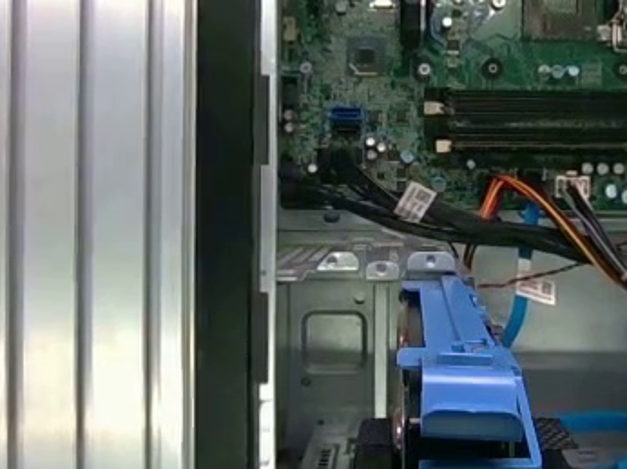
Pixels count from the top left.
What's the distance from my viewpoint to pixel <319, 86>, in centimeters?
Approximately 40.2 cm.
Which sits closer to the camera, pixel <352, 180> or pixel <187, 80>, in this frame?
Pixel <352, 180>.
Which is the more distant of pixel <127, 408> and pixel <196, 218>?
Pixel <127, 408>.
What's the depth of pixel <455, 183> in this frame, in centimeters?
Approximately 39.4 cm.
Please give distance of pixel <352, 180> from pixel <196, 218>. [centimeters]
Approximately 11.7 cm.
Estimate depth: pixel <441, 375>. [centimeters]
Approximately 13.6 cm.
